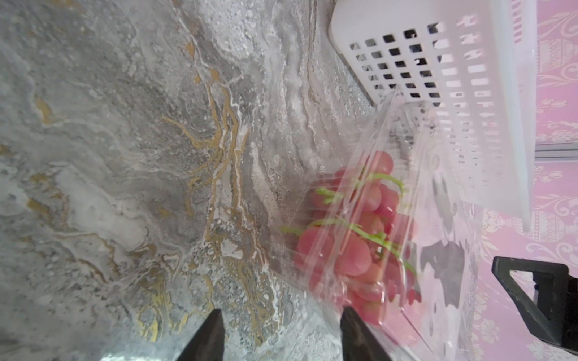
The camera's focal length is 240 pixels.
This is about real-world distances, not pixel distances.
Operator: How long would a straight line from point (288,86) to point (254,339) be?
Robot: 15.1 cm
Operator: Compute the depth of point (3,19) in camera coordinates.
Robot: 7.5 cm
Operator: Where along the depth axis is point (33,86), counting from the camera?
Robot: 8.0 cm
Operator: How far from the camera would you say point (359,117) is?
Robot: 22.6 cm
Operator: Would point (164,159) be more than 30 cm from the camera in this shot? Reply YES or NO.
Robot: NO
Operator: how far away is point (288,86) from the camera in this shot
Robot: 16.3 cm
